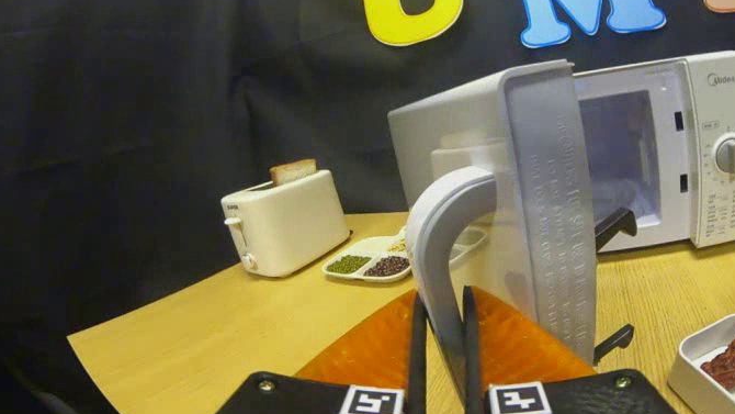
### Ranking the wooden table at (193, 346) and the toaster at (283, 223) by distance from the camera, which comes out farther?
It's the toaster.

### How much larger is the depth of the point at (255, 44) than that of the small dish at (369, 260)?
Something like 42.6 cm.

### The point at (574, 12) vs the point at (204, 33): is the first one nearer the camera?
Yes

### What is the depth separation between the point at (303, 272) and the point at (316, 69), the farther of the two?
Around 29.3 cm deeper.

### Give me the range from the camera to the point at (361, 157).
Approximately 91.8 cm.

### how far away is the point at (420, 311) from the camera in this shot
Estimated at 12.3 cm.

